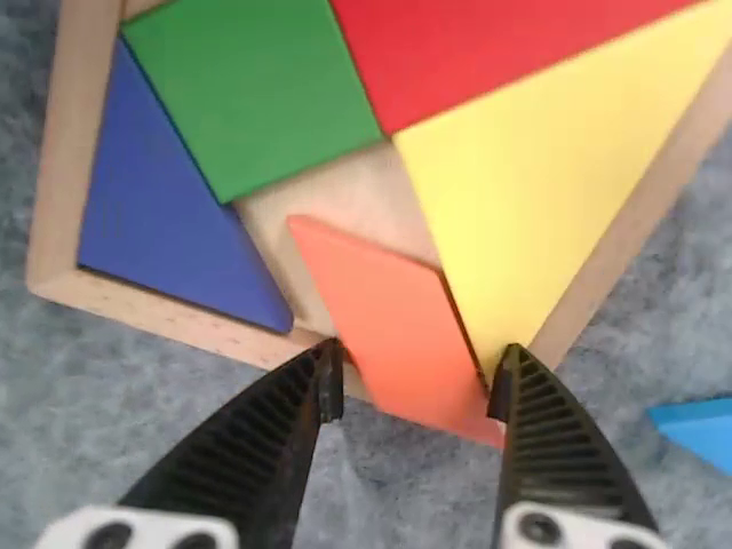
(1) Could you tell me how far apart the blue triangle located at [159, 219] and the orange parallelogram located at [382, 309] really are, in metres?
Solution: 0.056 metres
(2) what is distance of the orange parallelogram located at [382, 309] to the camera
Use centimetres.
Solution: 12.8 centimetres
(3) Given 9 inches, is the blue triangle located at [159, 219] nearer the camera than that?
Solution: yes
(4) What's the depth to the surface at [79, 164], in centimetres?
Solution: 11.3 centimetres
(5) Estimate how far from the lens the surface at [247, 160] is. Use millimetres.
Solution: 112 millimetres
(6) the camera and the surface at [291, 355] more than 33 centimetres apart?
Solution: no
